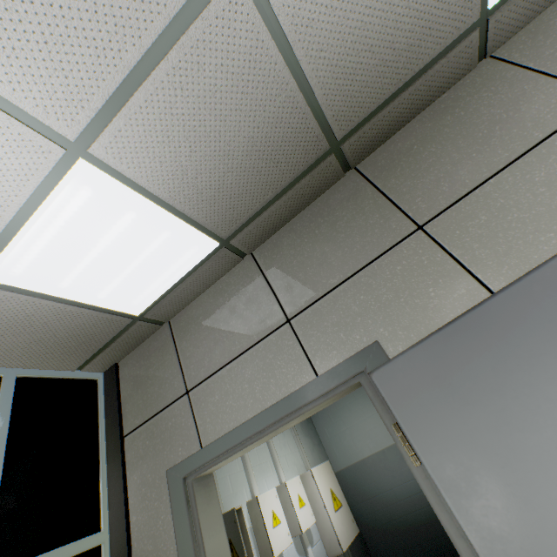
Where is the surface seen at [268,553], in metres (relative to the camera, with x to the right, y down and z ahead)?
(-0.10, 2.66, 2.70)

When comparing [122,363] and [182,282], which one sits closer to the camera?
[182,282]

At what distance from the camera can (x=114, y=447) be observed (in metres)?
2.31

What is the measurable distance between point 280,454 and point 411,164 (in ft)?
12.9

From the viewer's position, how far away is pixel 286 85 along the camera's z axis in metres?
1.40

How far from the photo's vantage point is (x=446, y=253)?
4.90ft

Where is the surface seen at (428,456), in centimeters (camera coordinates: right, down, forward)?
(63, 75, 117)

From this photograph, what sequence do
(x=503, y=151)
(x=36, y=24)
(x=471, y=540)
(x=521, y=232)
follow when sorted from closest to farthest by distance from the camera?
(x=36, y=24) < (x=471, y=540) < (x=521, y=232) < (x=503, y=151)

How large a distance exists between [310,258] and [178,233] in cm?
90

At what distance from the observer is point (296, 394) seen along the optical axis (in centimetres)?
164

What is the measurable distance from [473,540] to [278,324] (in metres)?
1.30

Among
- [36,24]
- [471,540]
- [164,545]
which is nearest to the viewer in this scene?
[36,24]

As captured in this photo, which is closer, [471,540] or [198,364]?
[471,540]

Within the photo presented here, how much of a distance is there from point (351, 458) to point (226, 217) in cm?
473

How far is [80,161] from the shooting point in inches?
51.3

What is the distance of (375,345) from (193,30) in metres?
1.65

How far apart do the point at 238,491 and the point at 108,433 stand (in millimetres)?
1526

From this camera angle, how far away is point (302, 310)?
1.84 meters

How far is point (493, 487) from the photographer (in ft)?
3.37

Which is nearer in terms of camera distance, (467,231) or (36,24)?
(36,24)

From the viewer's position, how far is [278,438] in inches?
162

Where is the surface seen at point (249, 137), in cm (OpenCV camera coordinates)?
(-16, -78, 153)

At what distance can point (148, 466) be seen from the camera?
209cm
